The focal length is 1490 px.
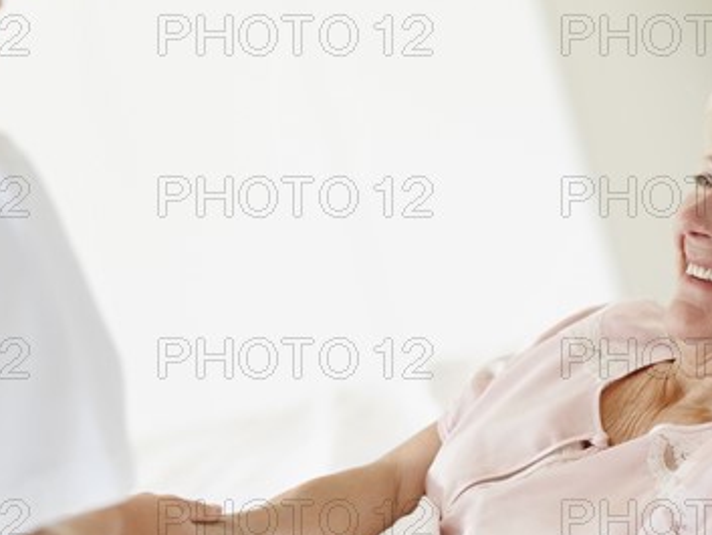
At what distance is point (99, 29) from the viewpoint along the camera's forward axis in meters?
3.48

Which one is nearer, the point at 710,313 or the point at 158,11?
the point at 710,313

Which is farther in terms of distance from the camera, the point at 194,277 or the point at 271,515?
the point at 194,277

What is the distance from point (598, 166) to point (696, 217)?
1.77 metres

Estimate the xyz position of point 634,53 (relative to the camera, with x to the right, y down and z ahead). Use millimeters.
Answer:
(688, -528, 3669)

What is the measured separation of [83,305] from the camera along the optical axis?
1132 mm

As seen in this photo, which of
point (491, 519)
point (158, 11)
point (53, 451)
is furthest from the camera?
point (158, 11)

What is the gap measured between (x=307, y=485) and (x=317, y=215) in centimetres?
185

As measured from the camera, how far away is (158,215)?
141 inches

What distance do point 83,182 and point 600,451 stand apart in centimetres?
207

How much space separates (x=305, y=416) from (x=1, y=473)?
163 cm

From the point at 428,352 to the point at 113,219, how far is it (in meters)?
0.83

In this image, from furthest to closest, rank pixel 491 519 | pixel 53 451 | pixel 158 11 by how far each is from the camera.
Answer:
pixel 158 11
pixel 491 519
pixel 53 451

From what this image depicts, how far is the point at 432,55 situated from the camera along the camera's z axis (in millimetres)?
3632

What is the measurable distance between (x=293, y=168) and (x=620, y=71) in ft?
2.76

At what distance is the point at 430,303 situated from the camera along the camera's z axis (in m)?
3.77

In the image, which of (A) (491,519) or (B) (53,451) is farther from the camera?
(A) (491,519)

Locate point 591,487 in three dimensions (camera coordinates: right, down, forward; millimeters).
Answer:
(270, 251, 1703)

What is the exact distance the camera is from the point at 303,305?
375 cm

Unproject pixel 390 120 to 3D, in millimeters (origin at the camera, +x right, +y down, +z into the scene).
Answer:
(85, -363, 3666)

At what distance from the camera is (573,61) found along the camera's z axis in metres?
3.59

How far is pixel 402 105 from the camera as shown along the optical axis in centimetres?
366

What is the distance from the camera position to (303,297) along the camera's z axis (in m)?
3.74
